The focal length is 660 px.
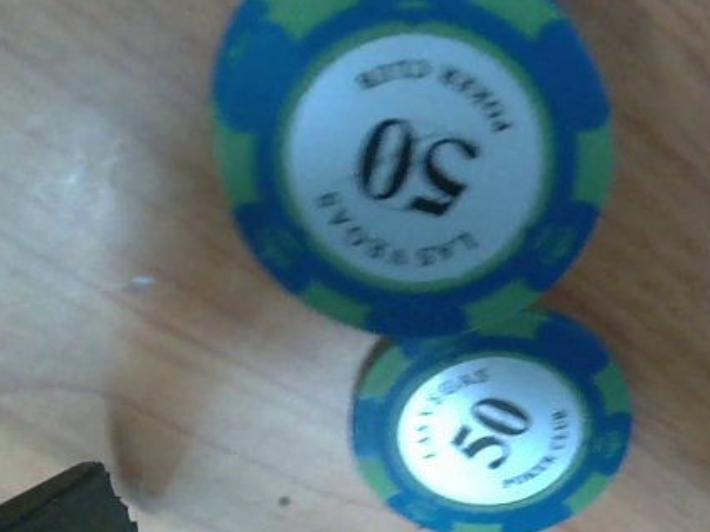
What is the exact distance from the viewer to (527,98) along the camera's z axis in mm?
63

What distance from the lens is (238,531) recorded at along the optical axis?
0.349ft

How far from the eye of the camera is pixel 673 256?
81 mm

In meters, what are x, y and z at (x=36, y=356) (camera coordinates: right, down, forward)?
(-0.044, 0.012, 0.096)

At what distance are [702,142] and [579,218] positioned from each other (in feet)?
0.073

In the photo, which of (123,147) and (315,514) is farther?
(315,514)

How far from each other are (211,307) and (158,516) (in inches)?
1.53

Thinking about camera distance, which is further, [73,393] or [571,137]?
[73,393]

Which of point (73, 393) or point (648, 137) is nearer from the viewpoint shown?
point (648, 137)

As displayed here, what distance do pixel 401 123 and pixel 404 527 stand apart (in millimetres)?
67

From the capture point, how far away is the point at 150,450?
0.101 meters

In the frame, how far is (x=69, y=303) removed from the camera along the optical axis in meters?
0.092

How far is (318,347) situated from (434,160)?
36 mm

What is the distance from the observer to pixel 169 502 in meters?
0.105

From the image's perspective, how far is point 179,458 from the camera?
101mm

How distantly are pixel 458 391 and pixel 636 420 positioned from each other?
0.089 feet

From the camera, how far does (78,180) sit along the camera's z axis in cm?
8.5

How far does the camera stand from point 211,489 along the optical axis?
0.103 m

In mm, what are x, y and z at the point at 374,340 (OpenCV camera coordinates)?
(3, 10, 90)

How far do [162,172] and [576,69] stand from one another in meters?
0.050

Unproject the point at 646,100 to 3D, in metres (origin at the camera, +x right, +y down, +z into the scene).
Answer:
(0.034, -0.019, 0.074)
